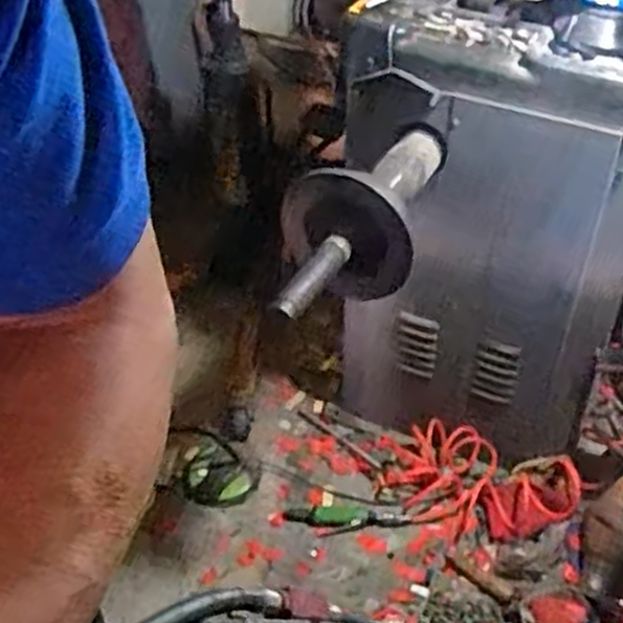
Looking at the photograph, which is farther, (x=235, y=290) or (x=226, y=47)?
(x=235, y=290)

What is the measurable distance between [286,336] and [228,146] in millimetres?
450

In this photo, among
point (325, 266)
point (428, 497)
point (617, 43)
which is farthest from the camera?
point (428, 497)

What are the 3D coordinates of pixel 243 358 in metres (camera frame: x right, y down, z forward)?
(-0.143, 0.103, 1.728)

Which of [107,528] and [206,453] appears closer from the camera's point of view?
[107,528]

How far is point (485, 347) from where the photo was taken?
134.0 cm

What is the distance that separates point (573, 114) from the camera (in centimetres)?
102.9

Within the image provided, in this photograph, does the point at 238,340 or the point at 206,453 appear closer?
the point at 206,453

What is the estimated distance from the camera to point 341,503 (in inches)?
59.16

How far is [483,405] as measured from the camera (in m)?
1.427

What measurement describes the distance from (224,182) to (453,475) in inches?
33.74

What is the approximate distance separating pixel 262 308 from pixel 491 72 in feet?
3.022

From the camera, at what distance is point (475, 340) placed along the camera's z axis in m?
1.344

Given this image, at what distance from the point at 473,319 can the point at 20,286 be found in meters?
1.086

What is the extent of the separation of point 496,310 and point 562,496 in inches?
15.43

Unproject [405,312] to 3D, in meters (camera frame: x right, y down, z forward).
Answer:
(0.167, 0.003, 1.384)

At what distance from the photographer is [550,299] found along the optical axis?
1270mm

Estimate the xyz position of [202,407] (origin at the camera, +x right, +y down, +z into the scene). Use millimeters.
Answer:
(-211, 191, 1586)

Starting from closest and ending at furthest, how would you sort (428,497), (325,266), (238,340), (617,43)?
(325,266)
(617,43)
(428,497)
(238,340)

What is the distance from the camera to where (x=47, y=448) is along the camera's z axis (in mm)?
308

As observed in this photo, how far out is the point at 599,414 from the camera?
164.0 centimetres

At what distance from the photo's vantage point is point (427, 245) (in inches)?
52.64

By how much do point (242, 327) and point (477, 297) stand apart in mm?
662
